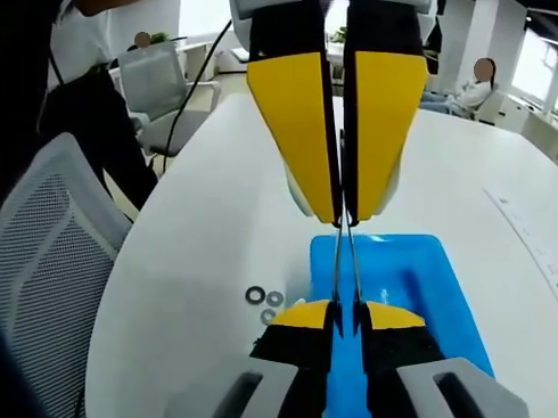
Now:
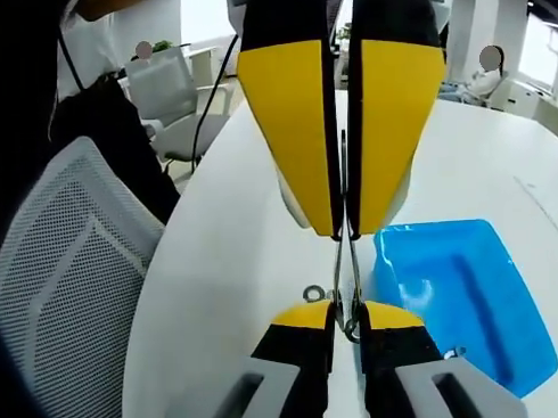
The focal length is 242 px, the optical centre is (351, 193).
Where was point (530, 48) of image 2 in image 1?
[524, 62]
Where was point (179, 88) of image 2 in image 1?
[170, 82]
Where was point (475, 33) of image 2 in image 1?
[470, 45]
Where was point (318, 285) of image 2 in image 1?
[260, 286]
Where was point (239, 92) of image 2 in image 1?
[226, 91]
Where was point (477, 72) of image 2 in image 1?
[468, 83]
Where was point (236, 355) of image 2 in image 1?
[182, 345]
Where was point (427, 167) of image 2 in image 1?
hidden
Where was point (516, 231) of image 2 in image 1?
[479, 248]
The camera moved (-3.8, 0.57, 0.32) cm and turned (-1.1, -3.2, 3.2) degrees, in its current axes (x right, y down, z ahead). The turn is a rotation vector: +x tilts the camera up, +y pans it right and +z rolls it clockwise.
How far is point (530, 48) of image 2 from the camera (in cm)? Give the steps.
Same point in image 1: (524, 62)
Lens distortion: too large to triangulate
Depth by eye ≈ 295.5 cm
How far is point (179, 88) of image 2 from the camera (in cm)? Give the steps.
Same point in image 1: (170, 82)
Lens distortion: too large to triangulate
Depth by eye ≈ 114.8 cm
